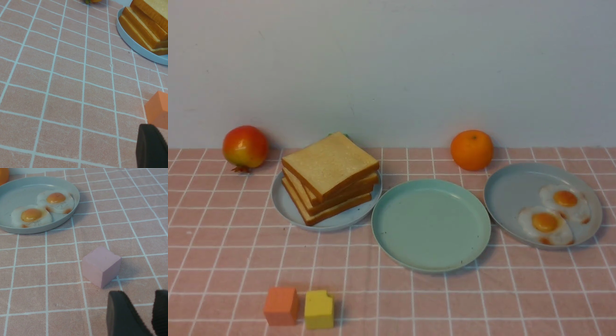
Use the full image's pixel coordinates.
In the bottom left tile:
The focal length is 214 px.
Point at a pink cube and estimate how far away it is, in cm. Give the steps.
Pixel: (100, 266)
Edges: (84, 256), (116, 276)
Apparent span = sqrt((116 - 84)**2 + (276 - 256)**2) = 38 px
True span ~ 4.9 cm
Distance from the camera = focal length * true span / apparent span = 214 * 4.9 / 38 = 27.6 cm
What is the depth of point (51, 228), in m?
0.366
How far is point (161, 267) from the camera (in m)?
0.288
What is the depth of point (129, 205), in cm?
40.2
